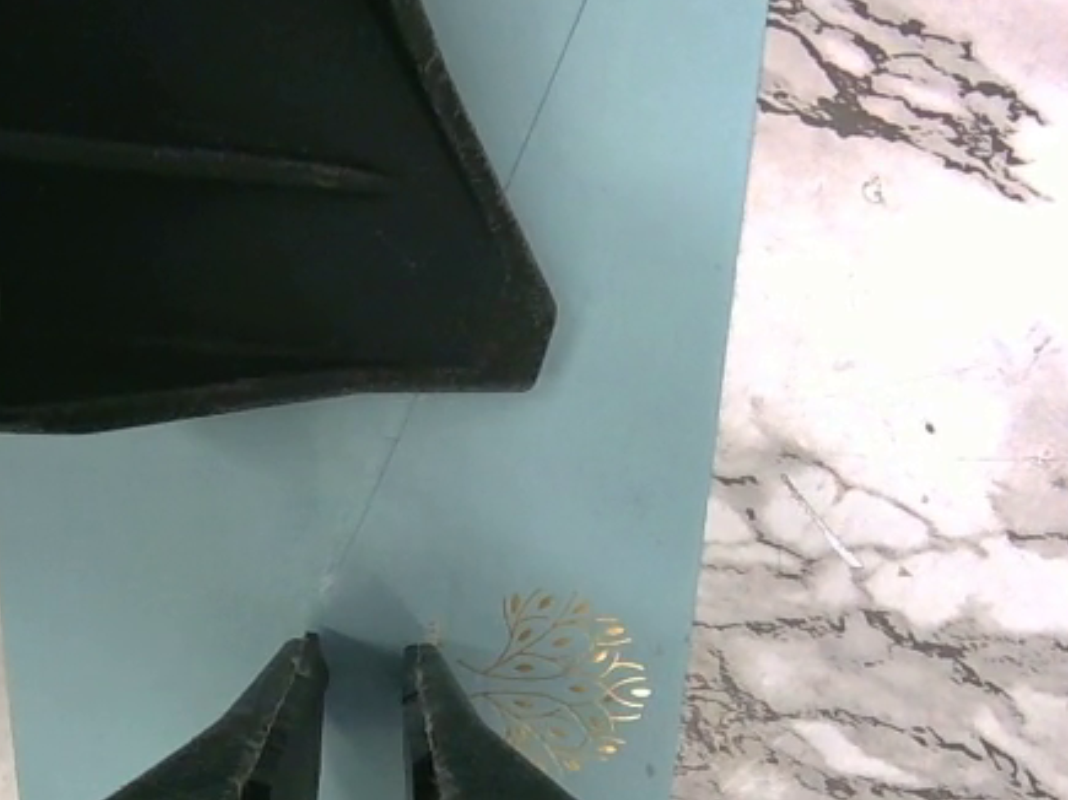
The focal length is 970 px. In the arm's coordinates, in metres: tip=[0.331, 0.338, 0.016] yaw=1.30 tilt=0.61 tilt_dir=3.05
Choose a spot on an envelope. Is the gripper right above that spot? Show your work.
Envelope: pixel (521, 533)
Going straight down, the gripper lands at: (367, 657)
Error right in the image ≈ 0.024 m
Error up in the image ≈ 0.021 m
Image right, in the arm's axes = (cos(yaw), sin(yaw)) = (cos(1.30), sin(1.30)) = (0.267, 0.964)
Image up, in the arm's axes = (-sin(yaw), cos(yaw)) = (-0.964, 0.267)
Move = error right * image right + error up * image up = 0.024 * (0.267, 0.964) + 0.021 * (-0.964, 0.267) = (-0.014, 0.029) m
Goal = tip + move = (0.331, 0.338) + (-0.014, 0.029) = (0.317, 0.367) m
Length of the move = sqrt((-0.014)^2 + 0.029^2) = 0.032 m
Lined up (within 0.02 m)? 0.032 >= 0.02, so no
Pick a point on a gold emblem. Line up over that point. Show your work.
Gold emblem: pixel (558, 688)
Going straight down, the gripper lands at: (367, 657)
Error right in the image ≈ 0.030 m
Error up in the image ≈ -0.004 m
Image right, in the arm's axes = (cos(yaw), sin(yaw)) = (cos(1.30), sin(1.30)) = (0.267, 0.964)
Image up, in the arm's axes = (-sin(yaw), cos(yaw)) = (-0.964, 0.267)
Move = error right * image right + error up * image up = 0.030 * (0.267, 0.964) + (-0.004) * (-0.964, 0.267) = (0.012, 0.028) m
Goal = tip + move = (0.331, 0.338) + (0.012, 0.028) = (0.343, 0.366) m
Length of the move = sqrt(0.012^2 + 0.028^2) = 0.030 m
Lined up before the move (within 0.02 m)? 0.030 >= 0.02, so no
